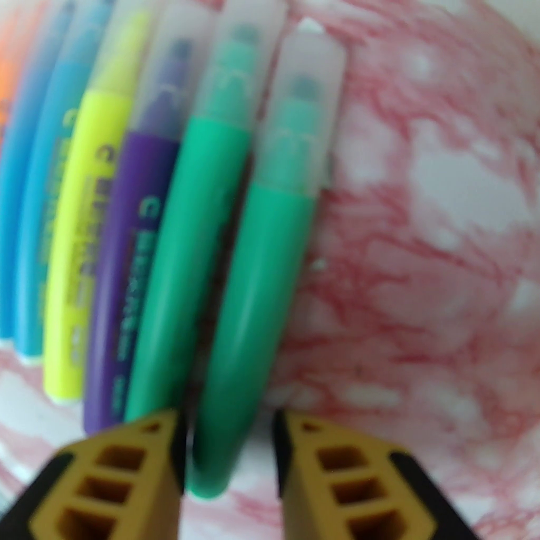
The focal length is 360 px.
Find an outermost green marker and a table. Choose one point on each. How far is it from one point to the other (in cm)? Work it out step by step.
Outermost green marker: pixel (253, 274), depth ≈ 7.4 cm
Table: pixel (443, 211), depth ≈ 7.3 cm
Gap across the image ≈ 4.8 cm
Depth gap = 7.4 - 7.3 = 0.1 cm
Total distance = √(gap across the image² + depth gap²) = √(4.8² + 0.1²) = 4.8 cm
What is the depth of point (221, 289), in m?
0.09
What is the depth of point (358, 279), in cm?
8.1
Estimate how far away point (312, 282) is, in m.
0.08
